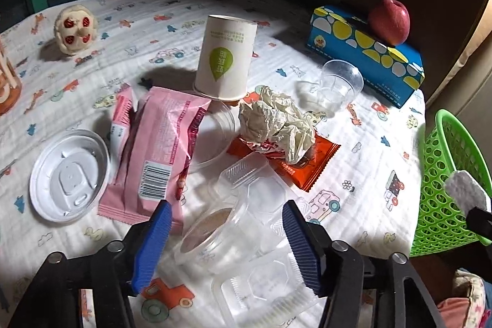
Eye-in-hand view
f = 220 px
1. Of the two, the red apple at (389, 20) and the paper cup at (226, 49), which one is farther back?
The red apple is further.
